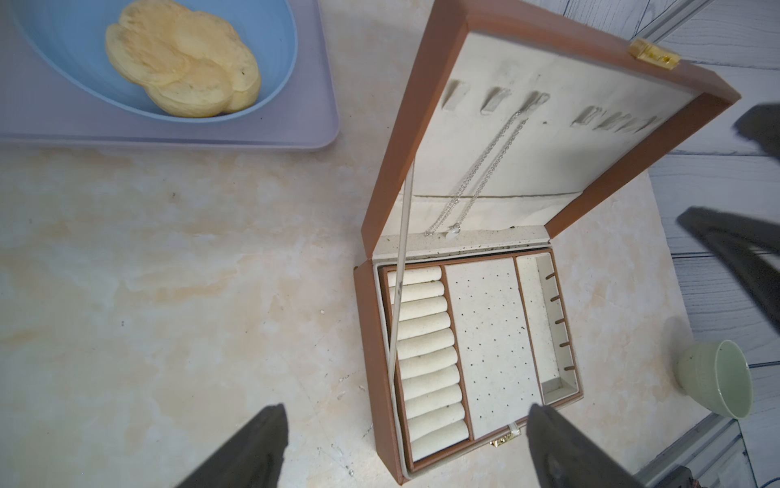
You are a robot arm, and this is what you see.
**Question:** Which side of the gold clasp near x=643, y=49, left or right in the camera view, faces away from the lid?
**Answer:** right

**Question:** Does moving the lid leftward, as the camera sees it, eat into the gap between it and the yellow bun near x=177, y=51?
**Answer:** yes

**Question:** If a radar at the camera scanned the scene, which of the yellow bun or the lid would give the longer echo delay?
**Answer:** the yellow bun

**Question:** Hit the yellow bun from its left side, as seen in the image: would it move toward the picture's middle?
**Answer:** yes

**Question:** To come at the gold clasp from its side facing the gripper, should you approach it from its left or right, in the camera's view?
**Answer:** left

